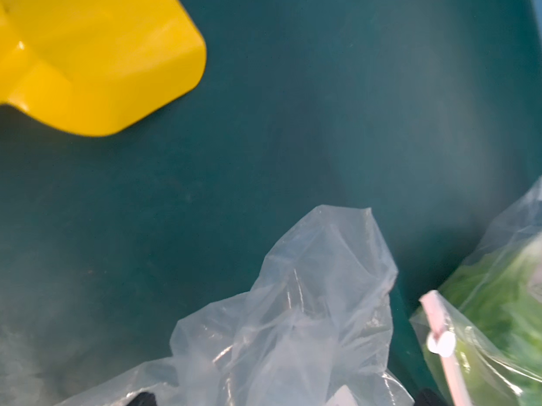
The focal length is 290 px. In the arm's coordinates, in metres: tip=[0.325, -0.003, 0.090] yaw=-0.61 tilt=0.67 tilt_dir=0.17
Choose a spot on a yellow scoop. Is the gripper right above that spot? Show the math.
Yellow scoop: at (76, 40)
Going straight down, the gripper lands at: (215, 324)
Error right in the image ≈ -0.060 m
Error up in the image ≈ 0.118 m
Image right, in the arm's axes = (cos(yaw), sin(yaw)) = (cos(-0.61), sin(-0.61)) = (0.820, -0.573)
Image up, in the arm's axes = (-sin(yaw), cos(yaw)) = (0.573, 0.820)
Move = error right × image right + error up × image up = -0.060 × (0.820, -0.573) + 0.118 × (0.573, 0.820) = (0.018, 0.131) m
New position = tip + move = (0.325, -0.003) + (0.018, 0.131) = (0.343, 0.128) m
Distance to move = √(0.018² + 0.131²) = 0.132 m
Lined up (within 0.02 m)? 0.132 ≥ 0.02, so no
